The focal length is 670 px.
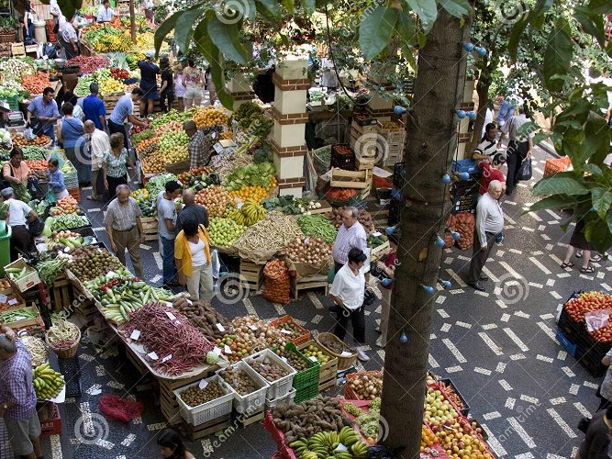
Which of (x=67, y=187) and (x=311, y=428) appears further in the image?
(x=67, y=187)

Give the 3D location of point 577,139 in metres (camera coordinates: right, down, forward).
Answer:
(0.97, -0.32, 2.40)

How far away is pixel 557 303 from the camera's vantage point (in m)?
9.22

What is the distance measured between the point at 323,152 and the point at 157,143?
3139 millimetres

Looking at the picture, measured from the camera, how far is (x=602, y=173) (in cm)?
235

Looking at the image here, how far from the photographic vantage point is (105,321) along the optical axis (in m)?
7.74

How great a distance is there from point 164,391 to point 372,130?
585 centimetres

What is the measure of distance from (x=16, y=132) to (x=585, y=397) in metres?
10.4

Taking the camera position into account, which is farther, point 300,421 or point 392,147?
point 392,147

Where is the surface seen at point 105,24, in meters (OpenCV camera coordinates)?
(-5.82, -5.97, 19.43)

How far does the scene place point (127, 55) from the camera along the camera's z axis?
17.4 m

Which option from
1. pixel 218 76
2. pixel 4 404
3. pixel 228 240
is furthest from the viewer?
pixel 228 240

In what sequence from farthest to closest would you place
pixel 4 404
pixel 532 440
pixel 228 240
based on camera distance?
pixel 228 240 → pixel 532 440 → pixel 4 404

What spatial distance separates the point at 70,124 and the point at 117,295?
4.94m

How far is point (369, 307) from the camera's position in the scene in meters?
9.04

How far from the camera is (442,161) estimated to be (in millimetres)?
3458

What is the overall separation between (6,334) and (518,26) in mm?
4948

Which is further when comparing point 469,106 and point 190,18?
point 469,106

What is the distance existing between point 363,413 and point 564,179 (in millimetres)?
4480

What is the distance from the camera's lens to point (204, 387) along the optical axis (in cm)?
676

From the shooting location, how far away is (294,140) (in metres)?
10.1

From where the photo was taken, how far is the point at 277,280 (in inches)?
346

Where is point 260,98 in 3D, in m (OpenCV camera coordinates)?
(-0.83, -2.35, 12.03)
